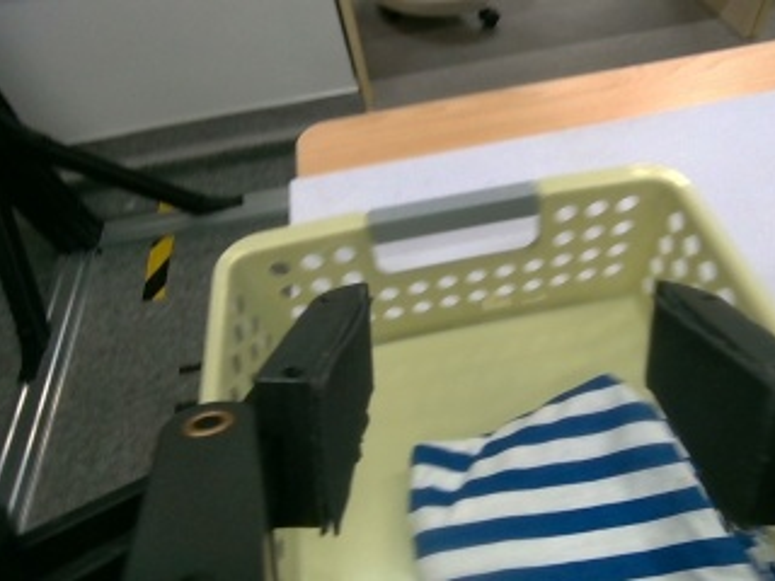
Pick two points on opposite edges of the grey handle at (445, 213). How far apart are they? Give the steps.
True size ≈ 7.6 cm
Endpoints: (372, 227), (537, 197)
Apparent size = √((537 − 372)² + (227 − 197)²) = 168 px
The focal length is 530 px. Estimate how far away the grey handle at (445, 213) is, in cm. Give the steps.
Distance from the camera = focal length × true size / apparent size = 530 × 7.6 / 168 = 24.0 cm
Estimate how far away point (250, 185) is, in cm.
130.5
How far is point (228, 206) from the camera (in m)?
1.249
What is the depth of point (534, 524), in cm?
20.6
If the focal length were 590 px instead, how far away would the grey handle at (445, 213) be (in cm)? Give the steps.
Distance from the camera = focal length × true size / apparent size = 590 × 7.6 / 168 = 26.7 cm
